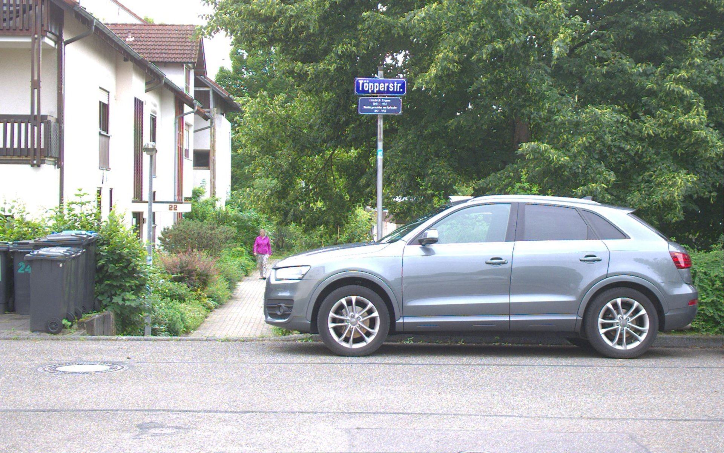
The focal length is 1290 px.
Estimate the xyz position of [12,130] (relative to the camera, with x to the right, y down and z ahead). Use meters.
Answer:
(-8.00, -2.10, 29.79)

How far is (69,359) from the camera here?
40.0ft

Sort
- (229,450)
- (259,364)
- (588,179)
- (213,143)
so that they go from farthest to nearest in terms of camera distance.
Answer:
(213,143) > (588,179) > (259,364) > (229,450)

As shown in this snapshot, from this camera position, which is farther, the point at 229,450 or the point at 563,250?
the point at 563,250

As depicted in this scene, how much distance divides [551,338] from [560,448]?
4.54 m

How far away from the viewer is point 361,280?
495 inches

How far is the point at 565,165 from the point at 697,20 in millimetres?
5396

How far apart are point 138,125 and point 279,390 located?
29.4 meters

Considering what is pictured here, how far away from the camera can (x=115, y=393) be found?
32.7 ft

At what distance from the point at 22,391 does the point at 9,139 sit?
20.9 meters

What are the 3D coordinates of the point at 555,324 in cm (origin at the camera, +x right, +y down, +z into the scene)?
(188, 98, 1237)

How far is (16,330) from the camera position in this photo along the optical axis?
15.1 meters

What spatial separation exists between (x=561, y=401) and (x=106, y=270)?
344 inches

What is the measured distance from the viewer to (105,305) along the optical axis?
16.8 metres

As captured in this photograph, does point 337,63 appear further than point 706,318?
Yes

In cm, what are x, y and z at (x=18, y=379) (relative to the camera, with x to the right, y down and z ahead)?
(-282, 129, 1068)

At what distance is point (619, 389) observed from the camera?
10.3 m

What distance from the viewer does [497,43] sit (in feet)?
49.2

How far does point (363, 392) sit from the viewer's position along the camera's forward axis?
1019cm

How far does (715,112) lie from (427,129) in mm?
4363

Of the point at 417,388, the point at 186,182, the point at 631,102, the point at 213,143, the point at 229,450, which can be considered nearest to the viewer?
the point at 229,450

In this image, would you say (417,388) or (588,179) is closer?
(417,388)

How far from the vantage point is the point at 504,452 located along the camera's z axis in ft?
25.6
